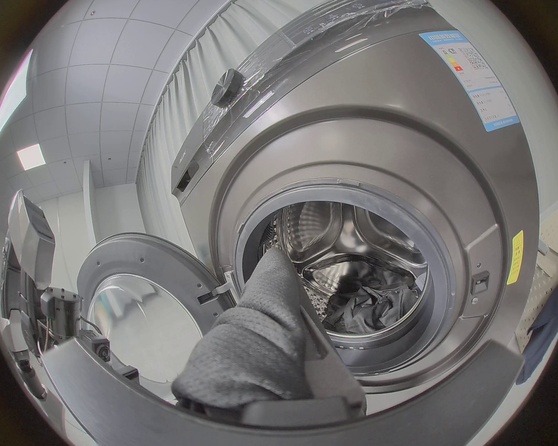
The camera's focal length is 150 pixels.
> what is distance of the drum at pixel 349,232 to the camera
40.8 cm
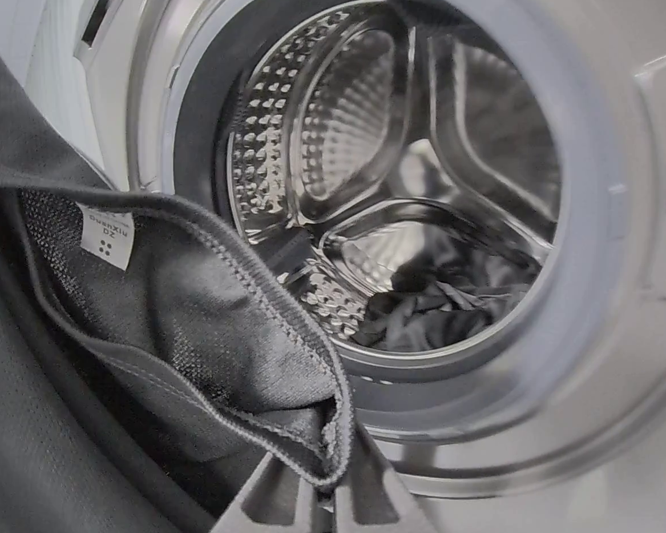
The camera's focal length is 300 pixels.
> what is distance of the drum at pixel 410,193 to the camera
41.8 cm
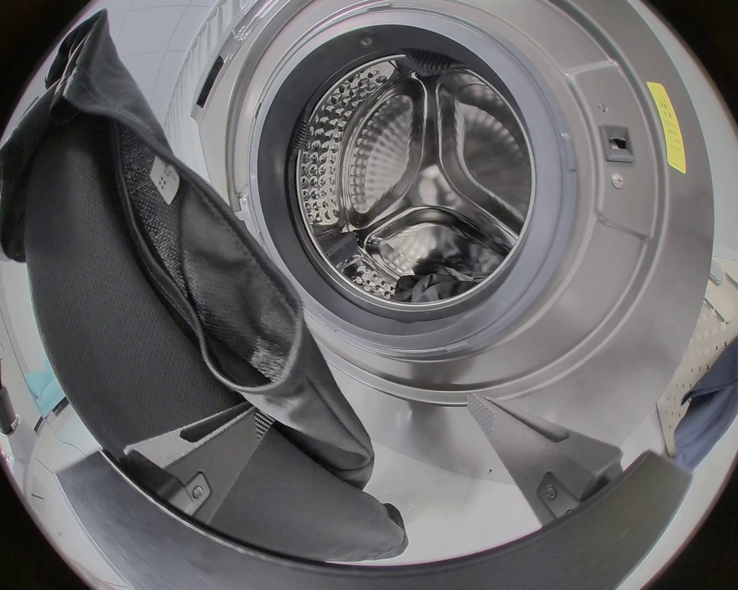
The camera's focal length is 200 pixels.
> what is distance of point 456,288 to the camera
32.7 cm
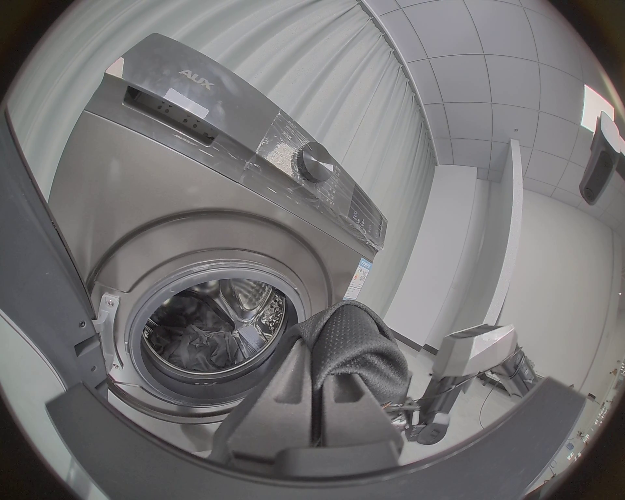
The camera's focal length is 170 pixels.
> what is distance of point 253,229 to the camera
22.2 cm
